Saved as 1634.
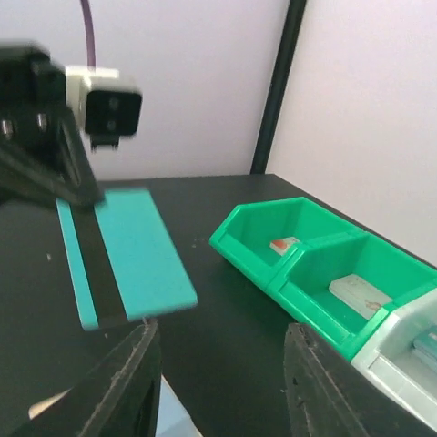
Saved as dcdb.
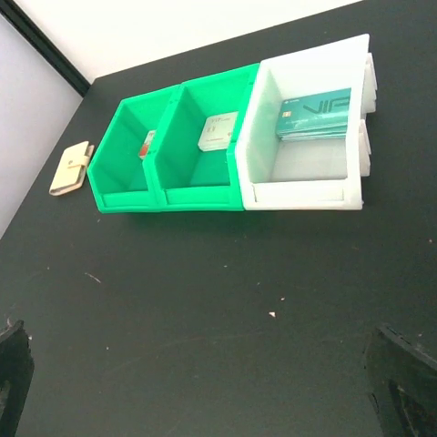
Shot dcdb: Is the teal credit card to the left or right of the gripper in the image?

right

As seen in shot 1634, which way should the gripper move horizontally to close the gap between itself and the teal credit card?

left

